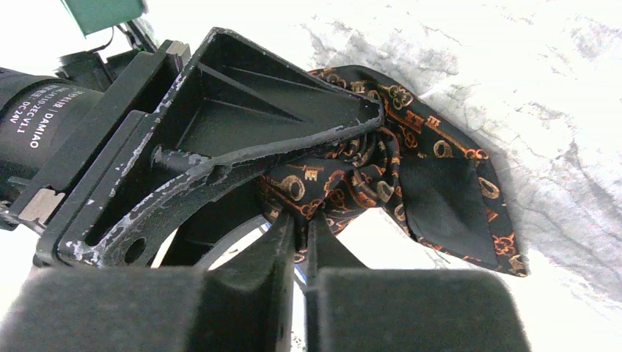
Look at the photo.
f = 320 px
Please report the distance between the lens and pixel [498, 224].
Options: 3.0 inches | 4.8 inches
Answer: 4.8 inches
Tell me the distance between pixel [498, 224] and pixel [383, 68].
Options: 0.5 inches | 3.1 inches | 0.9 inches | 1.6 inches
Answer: 3.1 inches
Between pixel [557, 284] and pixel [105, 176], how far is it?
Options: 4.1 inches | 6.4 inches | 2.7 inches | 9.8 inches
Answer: 6.4 inches
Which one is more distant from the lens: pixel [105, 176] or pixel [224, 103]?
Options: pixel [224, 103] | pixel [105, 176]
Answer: pixel [224, 103]
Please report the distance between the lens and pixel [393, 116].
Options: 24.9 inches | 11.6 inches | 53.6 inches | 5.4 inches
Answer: 5.4 inches
